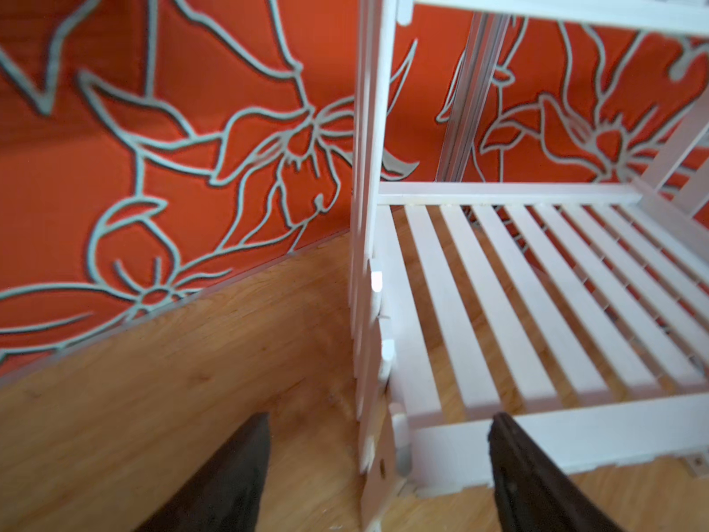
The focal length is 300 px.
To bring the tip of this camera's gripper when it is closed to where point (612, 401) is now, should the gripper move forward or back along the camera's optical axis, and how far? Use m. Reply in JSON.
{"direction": "forward", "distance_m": 0.047}

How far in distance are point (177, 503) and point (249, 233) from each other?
1.069 feet

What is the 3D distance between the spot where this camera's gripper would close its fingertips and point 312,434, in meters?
0.19

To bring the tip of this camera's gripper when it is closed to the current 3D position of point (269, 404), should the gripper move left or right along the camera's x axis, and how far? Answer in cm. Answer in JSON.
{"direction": "left", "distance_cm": 8.1}

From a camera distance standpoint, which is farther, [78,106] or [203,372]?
[203,372]

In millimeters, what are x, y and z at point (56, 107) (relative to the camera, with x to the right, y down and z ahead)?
(-207, -104, 221)

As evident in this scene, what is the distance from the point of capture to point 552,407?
14.3 cm

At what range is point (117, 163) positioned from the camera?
25.8cm

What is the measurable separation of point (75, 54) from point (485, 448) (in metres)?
0.31

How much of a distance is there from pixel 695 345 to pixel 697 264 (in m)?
0.09

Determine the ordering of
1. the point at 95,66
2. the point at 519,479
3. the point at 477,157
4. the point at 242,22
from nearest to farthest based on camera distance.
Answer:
1. the point at 519,479
2. the point at 95,66
3. the point at 242,22
4. the point at 477,157

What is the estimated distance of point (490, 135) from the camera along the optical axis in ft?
1.48

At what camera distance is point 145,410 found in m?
0.27

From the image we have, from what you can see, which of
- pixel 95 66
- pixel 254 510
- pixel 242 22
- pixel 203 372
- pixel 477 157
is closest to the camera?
pixel 254 510

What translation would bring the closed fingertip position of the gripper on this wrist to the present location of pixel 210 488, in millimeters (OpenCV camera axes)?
(-39, -2, -27)

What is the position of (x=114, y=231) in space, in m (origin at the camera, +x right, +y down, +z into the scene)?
(-0.217, -0.030, 0.288)

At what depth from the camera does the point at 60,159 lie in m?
0.24

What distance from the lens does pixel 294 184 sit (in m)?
0.36

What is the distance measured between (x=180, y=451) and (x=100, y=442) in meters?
0.06

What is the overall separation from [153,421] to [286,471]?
120 millimetres

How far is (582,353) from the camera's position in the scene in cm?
15.9

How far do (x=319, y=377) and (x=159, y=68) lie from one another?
0.897ft

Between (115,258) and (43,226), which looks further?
(115,258)

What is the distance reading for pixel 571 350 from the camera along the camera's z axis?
160 mm

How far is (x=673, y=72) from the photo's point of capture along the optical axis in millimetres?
269

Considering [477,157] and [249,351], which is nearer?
[249,351]

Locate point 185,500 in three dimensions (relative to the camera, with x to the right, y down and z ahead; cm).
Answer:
(-3.5, 4.6, 6.7)
